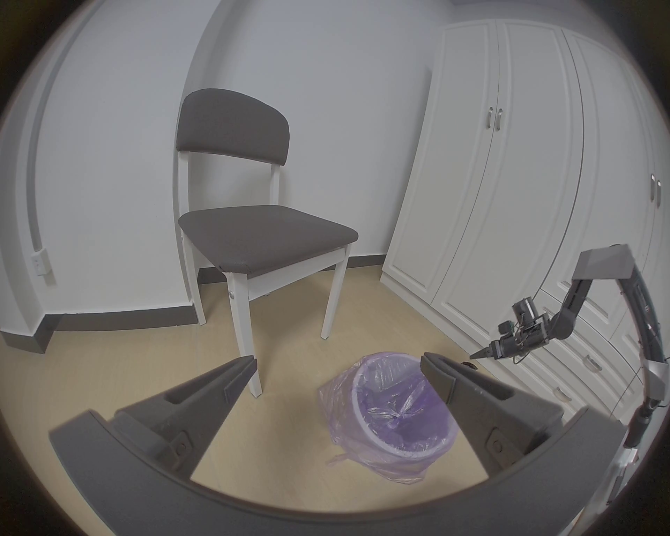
If I'm looking through this camera, how far away is pixel (196, 354), in cm? Tell me briefly.
=> Roughly 48.0 cm from the viewpoint.
what is distance between pixel (413, 214) and pixel (434, 316)
Report lengths in cm. Tell me briefly.
=> It comes to 56.8 cm.
Are the camera and pixel (209, 183) separated by more than 100 cm?
=> Nope.
